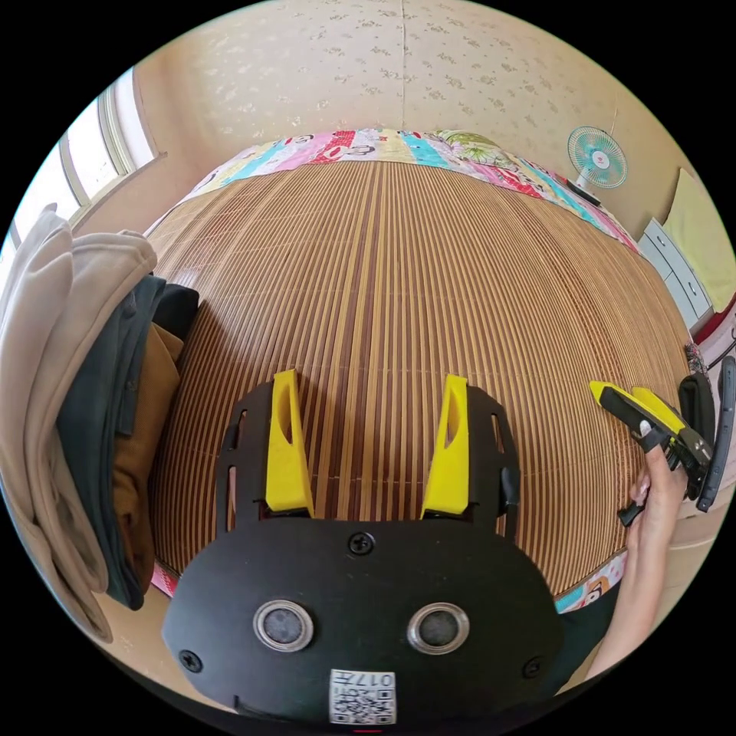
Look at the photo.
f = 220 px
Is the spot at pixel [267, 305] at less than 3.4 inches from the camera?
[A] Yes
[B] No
B

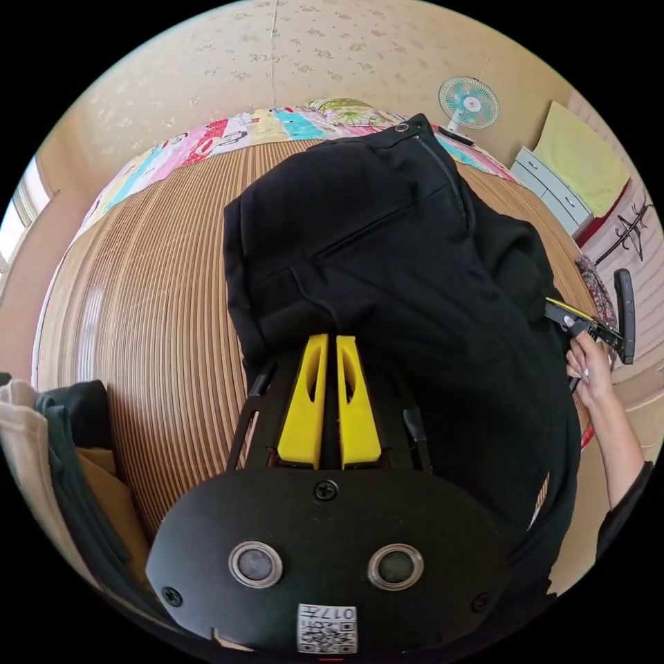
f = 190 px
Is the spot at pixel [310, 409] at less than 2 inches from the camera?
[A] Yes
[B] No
B

